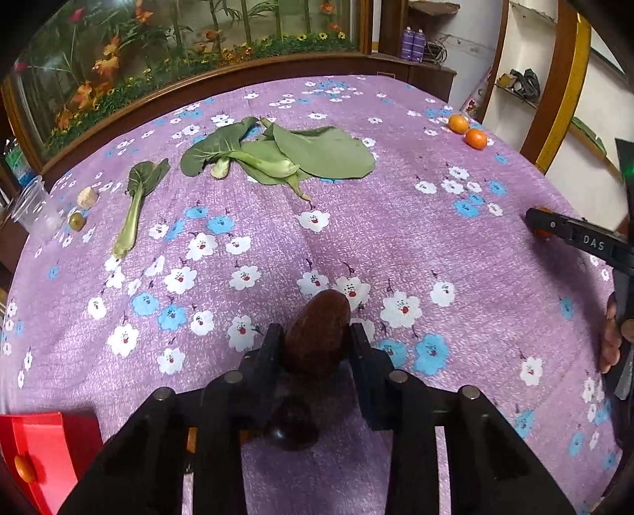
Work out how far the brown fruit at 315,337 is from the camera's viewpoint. It's 0.109 m away.
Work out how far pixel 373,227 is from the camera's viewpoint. It's 0.176 m away.
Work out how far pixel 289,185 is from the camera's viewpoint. It's 0.201 m away.
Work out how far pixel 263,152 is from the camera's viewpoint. It's 0.215 m away.
